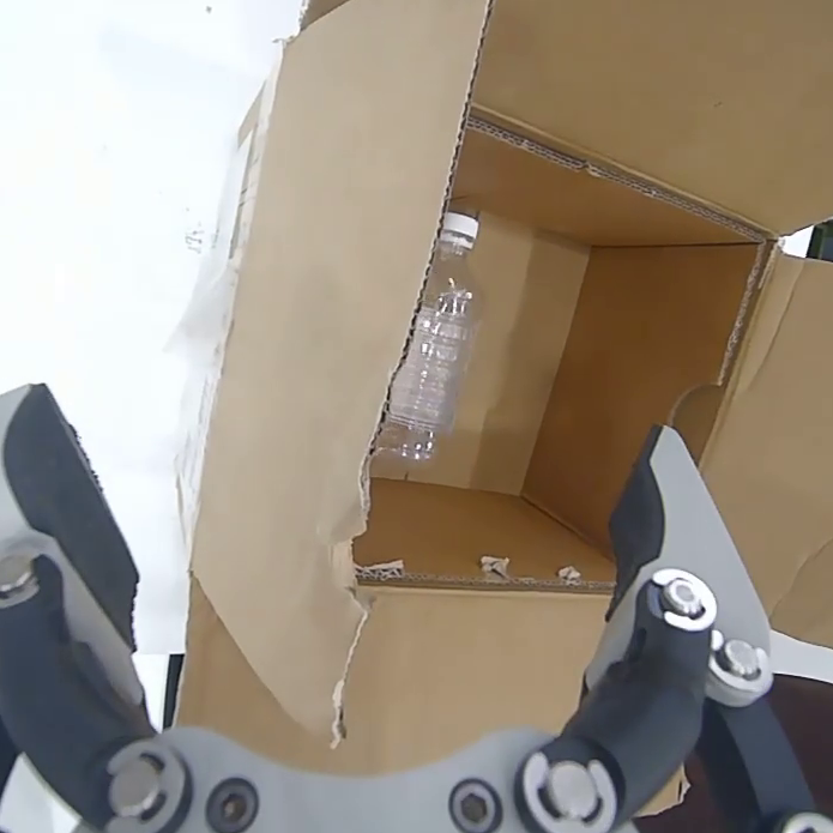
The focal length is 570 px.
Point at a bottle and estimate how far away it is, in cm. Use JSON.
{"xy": [421, 409], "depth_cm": 44.2}
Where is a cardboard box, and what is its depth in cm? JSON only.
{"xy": [565, 22], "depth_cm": 21.1}
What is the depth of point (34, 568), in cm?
8.3
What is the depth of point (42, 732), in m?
0.067
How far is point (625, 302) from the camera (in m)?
0.440
